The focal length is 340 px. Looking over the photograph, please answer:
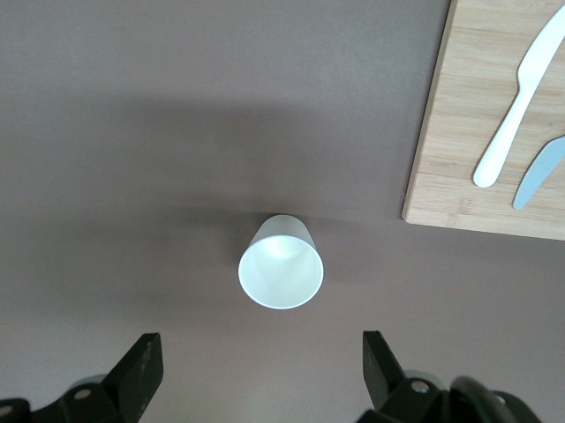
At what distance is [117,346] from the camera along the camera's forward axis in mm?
443

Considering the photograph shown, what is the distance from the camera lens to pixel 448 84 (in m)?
0.313

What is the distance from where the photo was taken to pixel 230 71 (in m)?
0.327

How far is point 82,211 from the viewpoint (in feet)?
1.246

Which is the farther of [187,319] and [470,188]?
[187,319]

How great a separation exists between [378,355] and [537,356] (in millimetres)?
440

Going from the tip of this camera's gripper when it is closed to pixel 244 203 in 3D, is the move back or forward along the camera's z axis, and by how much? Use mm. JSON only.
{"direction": "forward", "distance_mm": 209}

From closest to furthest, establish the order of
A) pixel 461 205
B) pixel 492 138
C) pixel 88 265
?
1. pixel 492 138
2. pixel 461 205
3. pixel 88 265

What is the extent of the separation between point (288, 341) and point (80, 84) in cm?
37.0

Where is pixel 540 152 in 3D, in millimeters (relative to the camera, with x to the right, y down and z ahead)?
(250, -60, 330)

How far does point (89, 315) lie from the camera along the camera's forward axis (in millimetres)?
427

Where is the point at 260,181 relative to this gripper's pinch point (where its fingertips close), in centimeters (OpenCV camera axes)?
(-1.4, -9.4, 20.0)

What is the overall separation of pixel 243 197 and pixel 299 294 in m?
0.120

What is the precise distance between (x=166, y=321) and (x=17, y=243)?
0.195m

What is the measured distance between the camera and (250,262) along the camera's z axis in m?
0.340

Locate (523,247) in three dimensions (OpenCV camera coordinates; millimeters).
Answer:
(269, 39, 380)

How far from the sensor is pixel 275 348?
438 millimetres

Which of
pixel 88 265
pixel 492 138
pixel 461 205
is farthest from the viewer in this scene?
pixel 88 265

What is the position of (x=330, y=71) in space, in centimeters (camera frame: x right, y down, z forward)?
(4.4, -13.5, 32.5)

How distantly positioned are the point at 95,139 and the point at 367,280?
33.6 centimetres

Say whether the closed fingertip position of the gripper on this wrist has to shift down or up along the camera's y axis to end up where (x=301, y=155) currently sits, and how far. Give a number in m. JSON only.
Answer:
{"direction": "up", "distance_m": 0.119}

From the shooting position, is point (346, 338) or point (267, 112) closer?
point (267, 112)

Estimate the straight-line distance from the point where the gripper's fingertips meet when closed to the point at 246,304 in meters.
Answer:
0.260

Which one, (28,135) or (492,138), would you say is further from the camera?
(28,135)

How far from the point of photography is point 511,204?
0.350m

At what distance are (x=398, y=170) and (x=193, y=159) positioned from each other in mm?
214

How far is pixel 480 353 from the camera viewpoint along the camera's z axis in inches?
17.02
